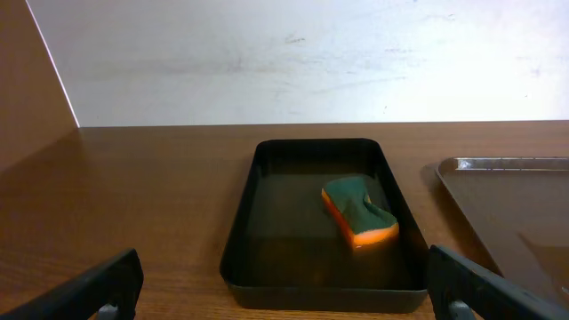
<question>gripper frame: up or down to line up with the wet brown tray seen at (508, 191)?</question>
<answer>down</answer>
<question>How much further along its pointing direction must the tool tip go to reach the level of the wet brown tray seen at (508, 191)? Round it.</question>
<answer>26 cm</answer>
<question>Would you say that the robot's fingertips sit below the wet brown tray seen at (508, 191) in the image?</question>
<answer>yes</answer>
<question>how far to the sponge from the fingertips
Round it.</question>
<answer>23 cm</answer>
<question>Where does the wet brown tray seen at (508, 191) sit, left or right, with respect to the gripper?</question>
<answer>right</answer>
